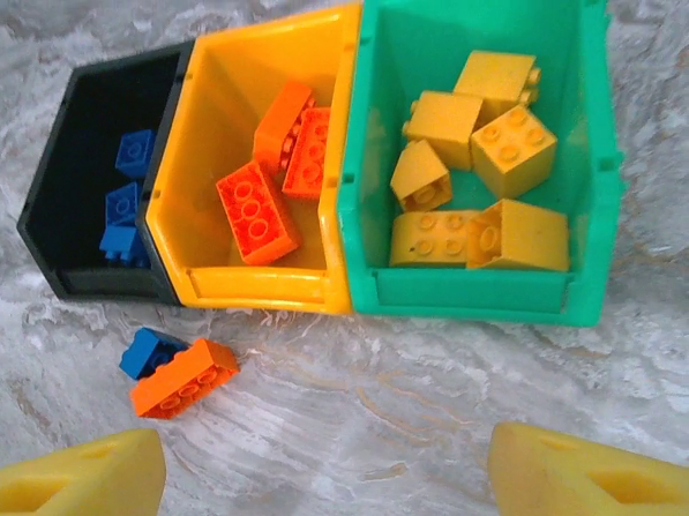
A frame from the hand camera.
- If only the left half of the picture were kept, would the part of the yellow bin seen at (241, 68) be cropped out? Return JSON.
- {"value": "no"}
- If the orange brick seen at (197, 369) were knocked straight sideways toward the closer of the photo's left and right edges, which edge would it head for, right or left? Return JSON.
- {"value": "left"}
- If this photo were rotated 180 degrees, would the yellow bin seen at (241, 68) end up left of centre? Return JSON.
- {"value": "no"}
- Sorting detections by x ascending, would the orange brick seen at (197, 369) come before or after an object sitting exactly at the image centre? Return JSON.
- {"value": "before"}
